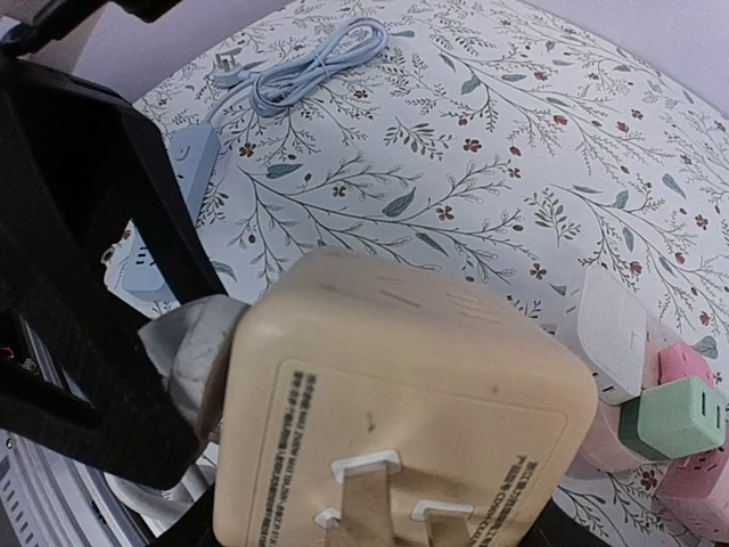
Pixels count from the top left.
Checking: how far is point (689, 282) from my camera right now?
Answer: The depth is 0.244 m.
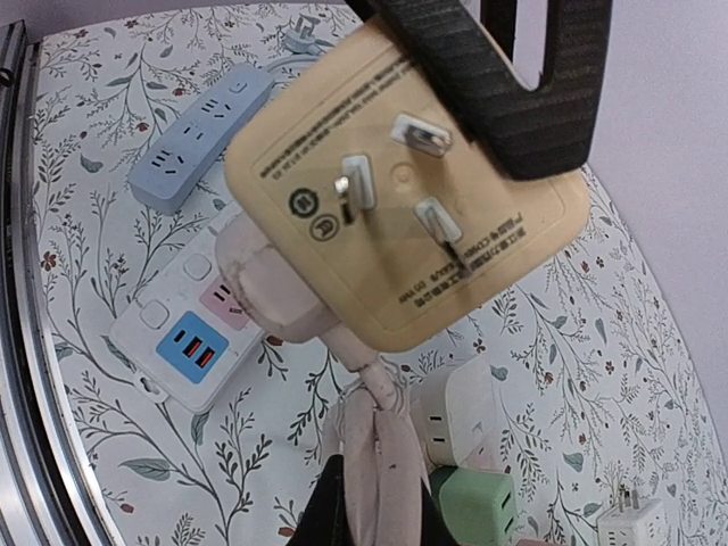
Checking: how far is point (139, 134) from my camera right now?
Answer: The depth is 0.288 m.
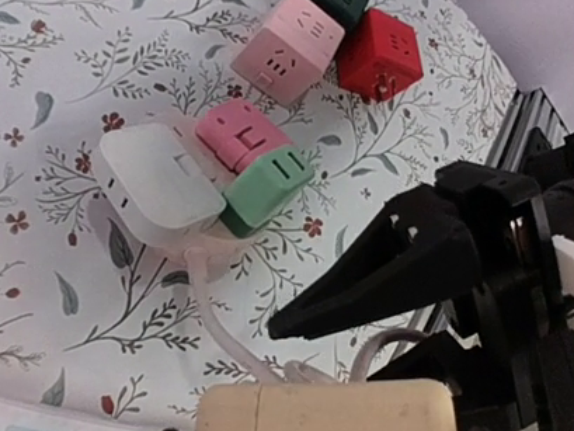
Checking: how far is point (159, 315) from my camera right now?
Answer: The depth is 0.289 m.
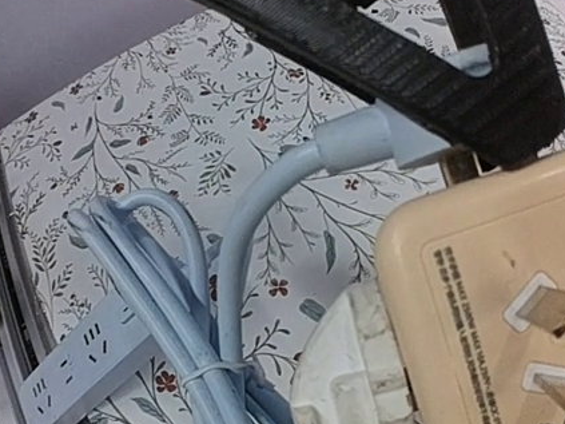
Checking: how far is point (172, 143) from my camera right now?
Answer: The depth is 0.416 m.
